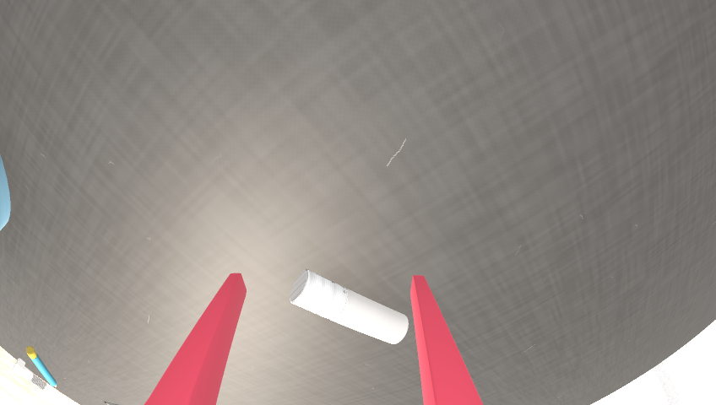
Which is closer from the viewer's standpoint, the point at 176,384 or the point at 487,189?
the point at 176,384

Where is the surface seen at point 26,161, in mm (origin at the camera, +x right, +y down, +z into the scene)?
(-148, -18, 91)

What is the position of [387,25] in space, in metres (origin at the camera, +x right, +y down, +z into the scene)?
(0.008, -0.046, 0.075)

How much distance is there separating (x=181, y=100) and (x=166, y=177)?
0.096 ft

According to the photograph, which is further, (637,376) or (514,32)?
(637,376)

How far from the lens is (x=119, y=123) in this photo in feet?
0.284

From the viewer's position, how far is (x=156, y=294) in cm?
13.4

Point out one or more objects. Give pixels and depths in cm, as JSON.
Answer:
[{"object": "battery", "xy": [348, 308], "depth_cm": 11.8}, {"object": "marker", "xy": [40, 365], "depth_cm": 22.2}]

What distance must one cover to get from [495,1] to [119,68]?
4.41 inches

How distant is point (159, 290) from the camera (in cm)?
13.3

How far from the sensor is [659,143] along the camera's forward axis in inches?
3.62

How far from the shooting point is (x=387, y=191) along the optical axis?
10.4 cm

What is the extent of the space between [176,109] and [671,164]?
19.7cm

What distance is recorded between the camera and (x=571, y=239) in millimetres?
118

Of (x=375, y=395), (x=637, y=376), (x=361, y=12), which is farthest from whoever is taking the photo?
(x=637, y=376)

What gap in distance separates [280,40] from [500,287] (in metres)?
0.129

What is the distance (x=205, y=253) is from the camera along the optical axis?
0.118 metres

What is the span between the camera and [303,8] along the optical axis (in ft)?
0.237
